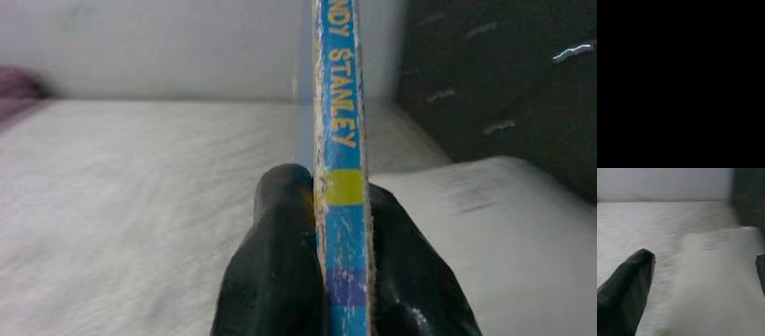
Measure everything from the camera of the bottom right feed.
range to point 641,263: 81 mm
point 662,239 / point 621,271 distance: 780 mm
camera-to-point 621,271 distance: 72 mm
estimated depth of point 664,263: 690 mm
greater camera distance (point 620,227, point 652,265): Point 620,227
estimated depth of point 662,239: 845 mm
point 615,235 depth (from camera): 896 mm
